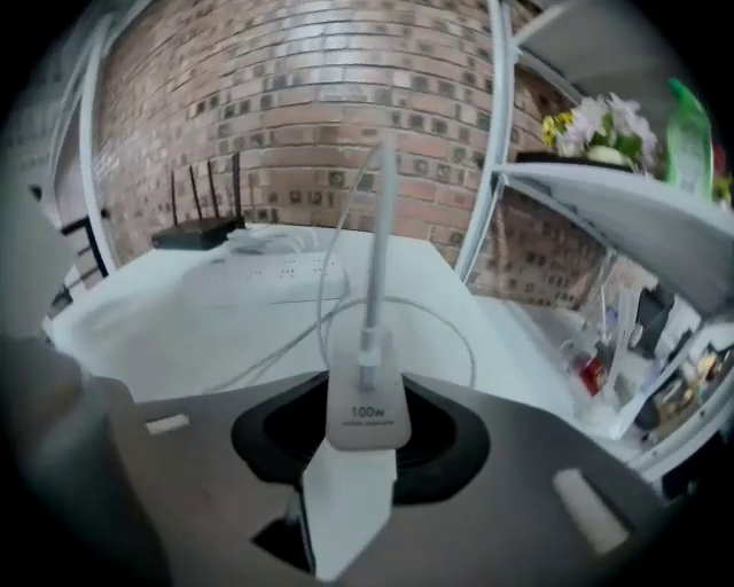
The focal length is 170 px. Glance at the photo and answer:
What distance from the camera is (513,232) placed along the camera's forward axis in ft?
1.520

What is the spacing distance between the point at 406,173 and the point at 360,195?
0.142m

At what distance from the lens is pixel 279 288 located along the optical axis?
21.2 cm

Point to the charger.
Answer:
(368, 401)

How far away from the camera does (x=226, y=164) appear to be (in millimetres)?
398

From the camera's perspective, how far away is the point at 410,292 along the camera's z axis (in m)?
0.260

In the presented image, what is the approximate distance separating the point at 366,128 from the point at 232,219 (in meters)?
0.428

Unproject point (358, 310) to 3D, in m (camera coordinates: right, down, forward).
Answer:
(-0.011, 0.030, 0.218)

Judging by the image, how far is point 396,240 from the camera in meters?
0.478

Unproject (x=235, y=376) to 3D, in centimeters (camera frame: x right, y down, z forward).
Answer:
(-11.5, 7.9, 11.9)

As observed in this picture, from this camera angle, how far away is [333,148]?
391 millimetres

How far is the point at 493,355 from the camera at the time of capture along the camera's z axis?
0.546 feet

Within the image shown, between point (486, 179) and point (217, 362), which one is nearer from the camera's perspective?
point (217, 362)

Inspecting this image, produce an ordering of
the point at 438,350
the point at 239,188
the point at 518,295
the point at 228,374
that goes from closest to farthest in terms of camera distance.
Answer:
the point at 228,374 < the point at 438,350 < the point at 239,188 < the point at 518,295

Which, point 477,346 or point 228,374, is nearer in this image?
point 228,374

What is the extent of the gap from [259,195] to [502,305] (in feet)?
2.972

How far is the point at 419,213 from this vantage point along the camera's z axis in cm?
47.6

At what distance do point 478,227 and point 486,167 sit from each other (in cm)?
16.5
